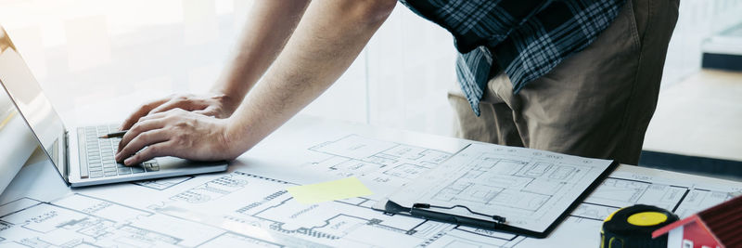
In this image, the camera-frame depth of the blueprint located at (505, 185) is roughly 58 in.
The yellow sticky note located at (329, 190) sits 60 in from the camera.
